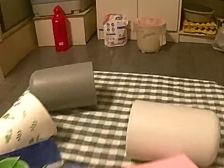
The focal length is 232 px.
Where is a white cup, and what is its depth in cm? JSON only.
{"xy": [171, 136], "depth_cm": 24.3}
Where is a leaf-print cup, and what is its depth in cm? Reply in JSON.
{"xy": [22, 123], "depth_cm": 25.9}
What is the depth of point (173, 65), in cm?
159.1
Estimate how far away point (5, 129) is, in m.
0.250
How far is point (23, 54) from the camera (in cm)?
171.5
